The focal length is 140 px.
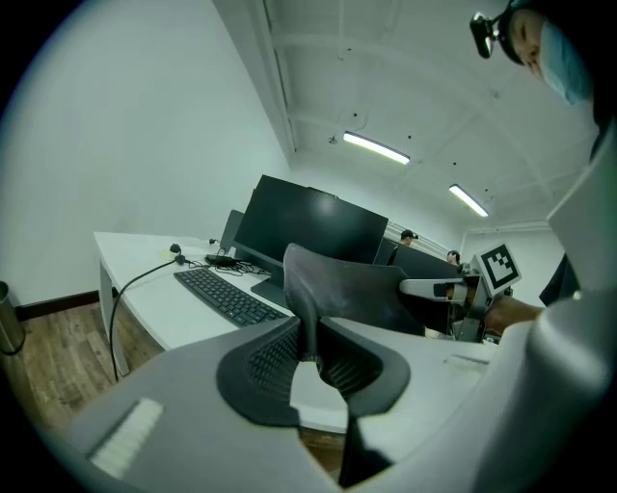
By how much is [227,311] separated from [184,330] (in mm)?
111

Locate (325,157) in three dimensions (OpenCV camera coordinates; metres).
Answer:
(0.450, -2.301, 3.416)

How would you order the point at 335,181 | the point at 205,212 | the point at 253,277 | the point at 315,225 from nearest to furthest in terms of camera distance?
the point at 315,225, the point at 253,277, the point at 205,212, the point at 335,181

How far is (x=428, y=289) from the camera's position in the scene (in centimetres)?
16.9

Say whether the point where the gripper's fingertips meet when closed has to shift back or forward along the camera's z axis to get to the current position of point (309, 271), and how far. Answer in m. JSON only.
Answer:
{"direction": "forward", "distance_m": 0.048}

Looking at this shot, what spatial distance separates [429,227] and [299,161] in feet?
12.176

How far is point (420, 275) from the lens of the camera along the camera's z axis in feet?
2.706

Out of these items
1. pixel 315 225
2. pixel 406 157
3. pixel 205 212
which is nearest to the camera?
pixel 315 225

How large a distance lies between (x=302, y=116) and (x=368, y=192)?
2.229 m

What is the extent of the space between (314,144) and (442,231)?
3.910 meters

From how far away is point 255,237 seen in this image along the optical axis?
1.782ft

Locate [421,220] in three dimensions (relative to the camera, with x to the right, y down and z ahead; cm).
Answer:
(275.8, -60.7, 298.0)

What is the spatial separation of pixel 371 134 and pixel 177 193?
3.276 meters

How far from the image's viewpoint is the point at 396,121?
1838 mm

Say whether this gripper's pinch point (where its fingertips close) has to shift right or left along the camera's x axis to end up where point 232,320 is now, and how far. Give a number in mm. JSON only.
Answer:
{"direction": "left", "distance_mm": 179}

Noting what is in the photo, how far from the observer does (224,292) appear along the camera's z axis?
1.222ft

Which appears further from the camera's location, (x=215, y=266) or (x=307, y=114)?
(x=307, y=114)

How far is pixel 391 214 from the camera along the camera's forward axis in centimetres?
309.9

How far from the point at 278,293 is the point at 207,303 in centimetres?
27.7

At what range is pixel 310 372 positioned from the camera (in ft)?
0.782

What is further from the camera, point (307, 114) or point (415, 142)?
point (307, 114)

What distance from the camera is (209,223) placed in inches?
62.69

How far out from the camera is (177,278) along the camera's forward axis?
1.068 ft

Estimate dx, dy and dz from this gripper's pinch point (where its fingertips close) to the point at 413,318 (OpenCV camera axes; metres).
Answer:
(0.157, 0.061, 0.076)

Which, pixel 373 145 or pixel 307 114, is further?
pixel 307 114

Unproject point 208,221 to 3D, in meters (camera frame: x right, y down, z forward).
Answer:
(-1.214, -0.294, 1.569)

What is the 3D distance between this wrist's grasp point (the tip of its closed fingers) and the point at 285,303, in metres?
0.415
